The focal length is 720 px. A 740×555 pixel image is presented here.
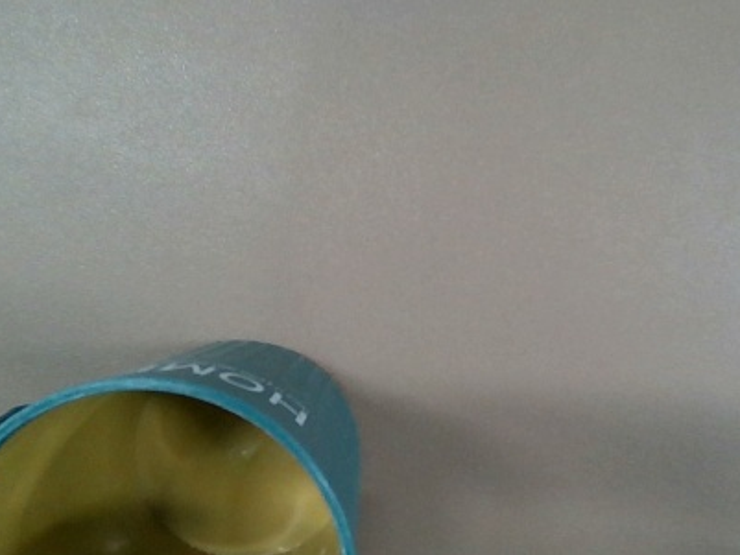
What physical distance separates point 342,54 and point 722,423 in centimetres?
17.5

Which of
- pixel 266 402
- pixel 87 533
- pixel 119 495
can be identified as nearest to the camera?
pixel 266 402

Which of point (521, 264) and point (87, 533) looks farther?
point (521, 264)

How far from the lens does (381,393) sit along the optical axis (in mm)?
235

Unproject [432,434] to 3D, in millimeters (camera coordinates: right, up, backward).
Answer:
(21, -52, -234)

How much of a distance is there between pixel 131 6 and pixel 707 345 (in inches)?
8.44

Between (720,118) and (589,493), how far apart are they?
13.1cm

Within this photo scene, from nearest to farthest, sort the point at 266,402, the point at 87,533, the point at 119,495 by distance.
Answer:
the point at 266,402 → the point at 87,533 → the point at 119,495

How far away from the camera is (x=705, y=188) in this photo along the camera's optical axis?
229 millimetres

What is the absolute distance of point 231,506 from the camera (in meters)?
0.237

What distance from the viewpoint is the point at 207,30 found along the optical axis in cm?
23.4

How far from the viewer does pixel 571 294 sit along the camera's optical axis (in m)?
0.231

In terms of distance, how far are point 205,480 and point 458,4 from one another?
0.174m

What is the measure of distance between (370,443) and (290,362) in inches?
1.67

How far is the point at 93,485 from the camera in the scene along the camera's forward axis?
0.684 ft

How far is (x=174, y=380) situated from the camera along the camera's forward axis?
149 millimetres

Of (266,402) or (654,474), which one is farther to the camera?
(654,474)

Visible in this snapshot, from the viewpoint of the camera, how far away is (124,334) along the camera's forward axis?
0.238 meters

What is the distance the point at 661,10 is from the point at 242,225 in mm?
150

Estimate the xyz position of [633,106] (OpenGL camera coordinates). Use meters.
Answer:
(0.085, 0.055, -0.229)

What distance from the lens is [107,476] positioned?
21.8cm

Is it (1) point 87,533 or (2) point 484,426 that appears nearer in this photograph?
(1) point 87,533

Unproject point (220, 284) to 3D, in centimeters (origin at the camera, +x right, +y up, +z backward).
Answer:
(-4.8, -0.3, -23.6)
